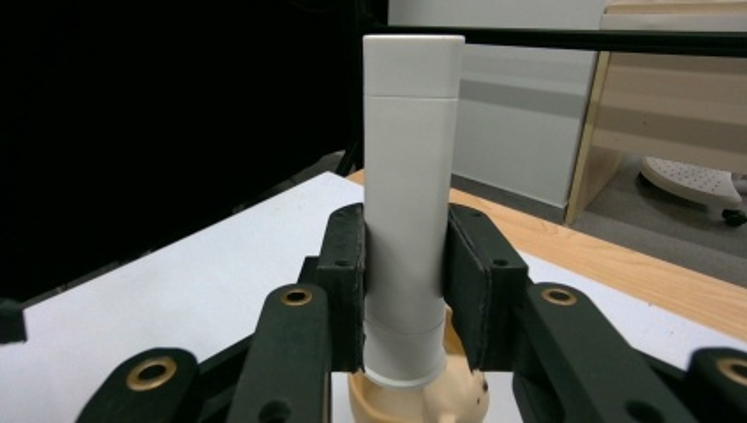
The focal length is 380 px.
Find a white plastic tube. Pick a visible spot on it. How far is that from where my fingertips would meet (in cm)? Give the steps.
Where the fingertips would meet: at (402, 240), depth ~ 11.2 cm
White plastic tube: at (411, 62), depth ~ 7.3 cm
Ahead = object depth - fingertip depth = 7.3 - 11.2 = -3.9 cm
Right of the fingertips ~ -0.2 cm
Down from the fingertips ~ -3.7 cm
Distance = sqrt(ahead**2 + right**2 + down**2) = sqrt((-3.9)**2 + (-0.2)**2 + (-3.7)**2) = 5.4 cm
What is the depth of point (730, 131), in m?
1.015
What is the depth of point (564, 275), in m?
0.334
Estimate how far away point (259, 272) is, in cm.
37.4
